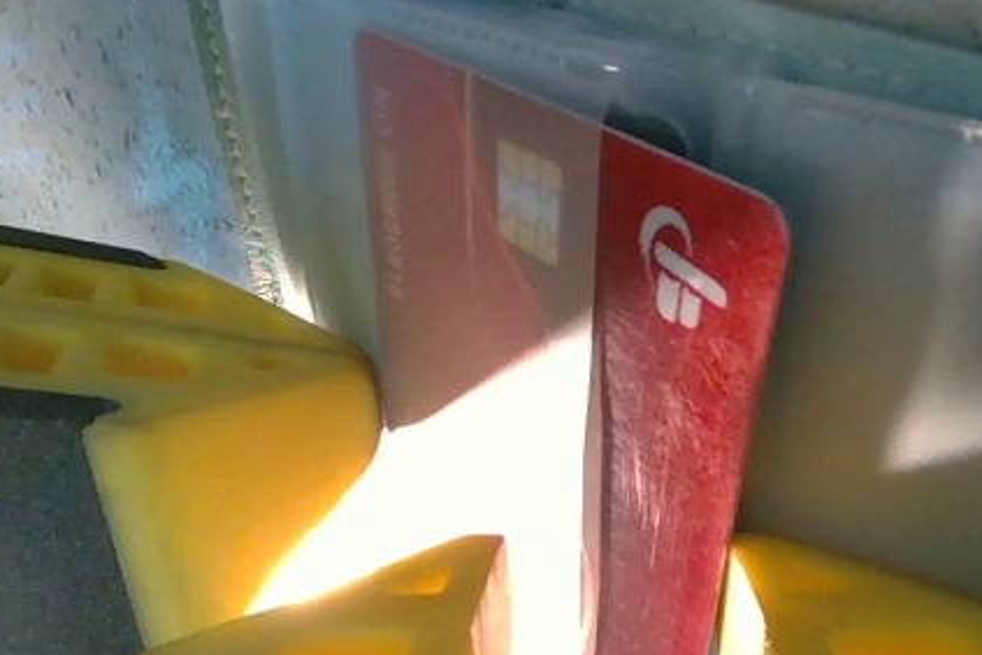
- in-plane offset from the gripper's centerline to the red credit card at pixel (676, 465) (millimetres; use signs: + is left and down): -6, -15
- viewer distance to the red credit card at pixel (676, 465) (millimetres): 85
